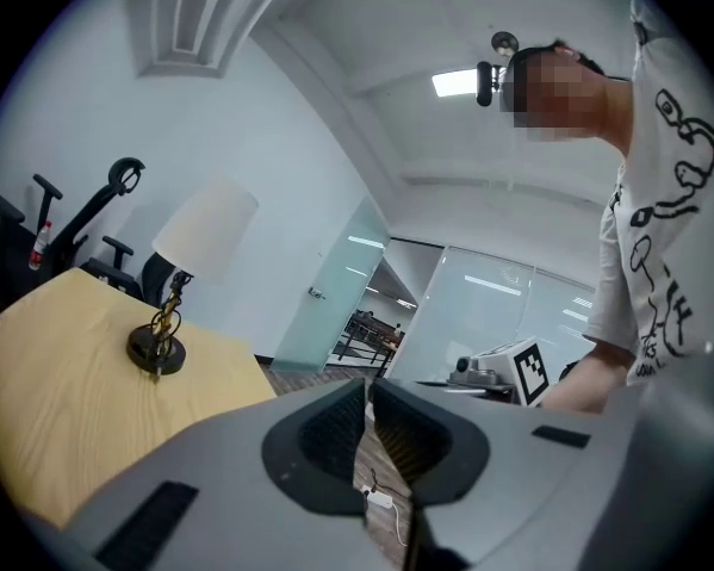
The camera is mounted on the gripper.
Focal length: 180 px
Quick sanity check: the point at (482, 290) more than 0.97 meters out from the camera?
yes
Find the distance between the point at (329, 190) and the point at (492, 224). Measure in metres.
Just about 2.08 meters.
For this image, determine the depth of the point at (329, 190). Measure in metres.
Depth: 1.78 meters.
